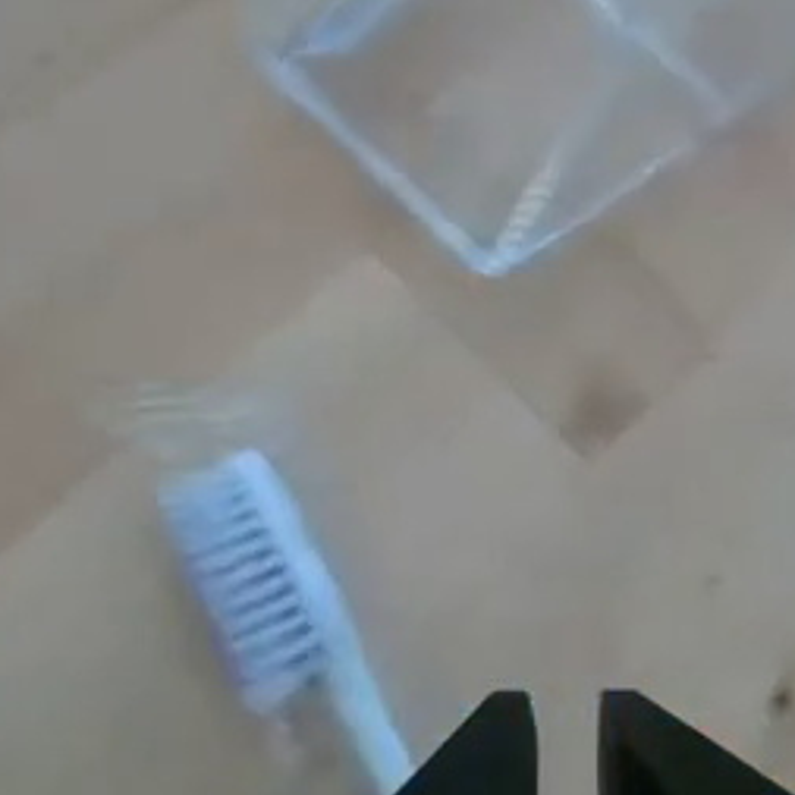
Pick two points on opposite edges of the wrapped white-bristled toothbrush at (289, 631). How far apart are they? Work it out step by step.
Actual size ≈ 1.7 cm
Opposite edges: (226, 661), (346, 606)
Size in pixels = sqrt((346 - 226)^2 + (661 - 606)^2) = 132 px
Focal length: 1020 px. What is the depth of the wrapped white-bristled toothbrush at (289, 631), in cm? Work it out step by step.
Distance = focal length * actual size / size in pixels = 1020 * 1.7 / 132 = 13.1 cm
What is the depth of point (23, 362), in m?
0.136
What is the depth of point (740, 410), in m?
0.165
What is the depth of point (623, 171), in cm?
17.1
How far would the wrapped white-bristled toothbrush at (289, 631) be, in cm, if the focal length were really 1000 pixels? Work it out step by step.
Distance = focal length * actual size / size in pixels = 1000 * 1.7 / 132 = 12.9 cm
